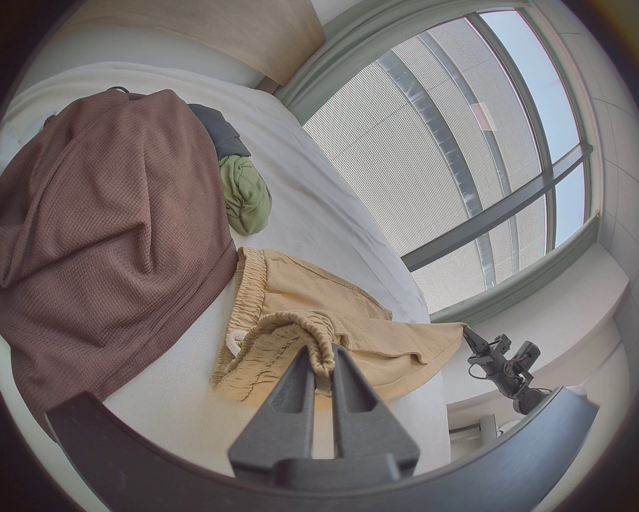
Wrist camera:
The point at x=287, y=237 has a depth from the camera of 0.311 m.
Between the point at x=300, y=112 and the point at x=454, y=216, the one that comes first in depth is the point at x=300, y=112.
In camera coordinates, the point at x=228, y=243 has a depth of 0.201 m.
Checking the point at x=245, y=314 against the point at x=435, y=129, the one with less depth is the point at x=245, y=314.
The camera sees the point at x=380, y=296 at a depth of 0.523 m.
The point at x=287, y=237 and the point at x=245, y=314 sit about 0.185 m from each other.
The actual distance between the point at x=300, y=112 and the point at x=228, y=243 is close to 1.054 m.
